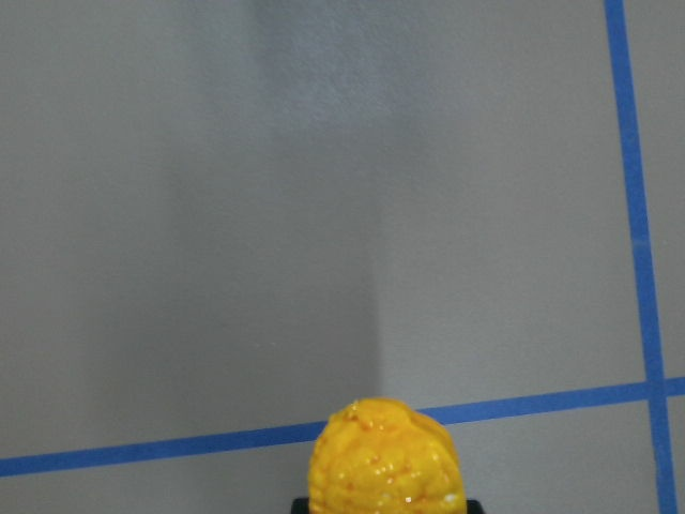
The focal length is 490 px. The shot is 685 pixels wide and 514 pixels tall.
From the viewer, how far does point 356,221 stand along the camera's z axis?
269 millimetres

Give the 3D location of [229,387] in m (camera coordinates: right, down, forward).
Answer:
(-0.063, 0.073, 0.273)

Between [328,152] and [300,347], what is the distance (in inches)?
4.24

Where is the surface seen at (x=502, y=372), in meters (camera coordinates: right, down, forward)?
(0.088, 0.064, 0.271)

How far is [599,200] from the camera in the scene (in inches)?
10.50

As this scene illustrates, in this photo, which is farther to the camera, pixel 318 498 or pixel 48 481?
pixel 48 481

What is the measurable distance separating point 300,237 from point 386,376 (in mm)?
90

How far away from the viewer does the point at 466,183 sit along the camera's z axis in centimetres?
26.7

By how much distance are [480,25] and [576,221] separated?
0.385 ft

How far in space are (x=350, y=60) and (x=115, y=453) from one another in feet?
0.827

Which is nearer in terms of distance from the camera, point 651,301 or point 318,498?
point 318,498

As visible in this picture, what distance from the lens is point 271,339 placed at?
27.2 centimetres

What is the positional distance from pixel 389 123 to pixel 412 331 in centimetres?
11.4

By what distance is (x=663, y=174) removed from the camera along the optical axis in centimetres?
26.6

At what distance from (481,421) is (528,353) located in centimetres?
4.5

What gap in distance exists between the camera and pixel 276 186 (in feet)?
0.880

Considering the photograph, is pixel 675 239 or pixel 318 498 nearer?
pixel 318 498

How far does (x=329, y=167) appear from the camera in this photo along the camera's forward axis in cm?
26.8

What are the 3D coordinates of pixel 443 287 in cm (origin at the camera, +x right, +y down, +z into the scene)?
(5.5, 1.8, 27.0)

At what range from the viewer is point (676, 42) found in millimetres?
263

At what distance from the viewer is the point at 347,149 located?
0.876ft
